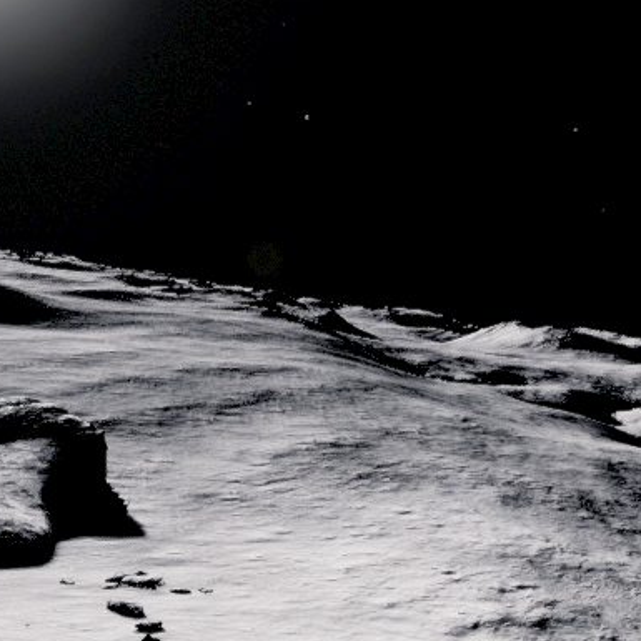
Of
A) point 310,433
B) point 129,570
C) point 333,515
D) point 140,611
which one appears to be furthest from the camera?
point 310,433

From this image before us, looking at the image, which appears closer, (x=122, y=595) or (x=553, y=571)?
(x=122, y=595)

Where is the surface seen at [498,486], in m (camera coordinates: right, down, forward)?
(15.72, 14.96, 44.77)

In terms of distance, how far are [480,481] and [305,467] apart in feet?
51.2

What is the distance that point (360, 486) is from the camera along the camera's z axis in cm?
4139

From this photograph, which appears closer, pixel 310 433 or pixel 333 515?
pixel 333 515

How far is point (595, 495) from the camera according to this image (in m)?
46.5

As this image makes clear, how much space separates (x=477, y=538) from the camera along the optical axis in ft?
100

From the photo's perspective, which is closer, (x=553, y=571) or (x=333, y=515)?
(x=553, y=571)

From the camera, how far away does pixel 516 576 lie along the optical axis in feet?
80.2

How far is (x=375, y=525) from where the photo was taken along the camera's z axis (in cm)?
3189

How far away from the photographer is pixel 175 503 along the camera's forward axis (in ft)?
115

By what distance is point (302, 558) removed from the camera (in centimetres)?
2478

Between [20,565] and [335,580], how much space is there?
41.5 ft

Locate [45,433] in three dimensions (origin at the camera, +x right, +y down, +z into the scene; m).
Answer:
(-17.84, 7.76, 35.40)

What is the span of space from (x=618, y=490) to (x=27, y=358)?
79.9 metres

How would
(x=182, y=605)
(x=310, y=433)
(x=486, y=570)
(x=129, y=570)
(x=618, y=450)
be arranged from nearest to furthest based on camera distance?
(x=182, y=605), (x=129, y=570), (x=486, y=570), (x=310, y=433), (x=618, y=450)

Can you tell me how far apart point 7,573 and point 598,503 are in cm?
4415

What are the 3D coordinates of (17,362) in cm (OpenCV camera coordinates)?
(-4277, 673, 7806)

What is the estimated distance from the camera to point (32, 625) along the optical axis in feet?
46.5

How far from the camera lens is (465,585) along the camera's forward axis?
22.7m

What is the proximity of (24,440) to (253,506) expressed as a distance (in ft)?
49.8

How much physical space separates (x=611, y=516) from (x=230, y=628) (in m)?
37.7
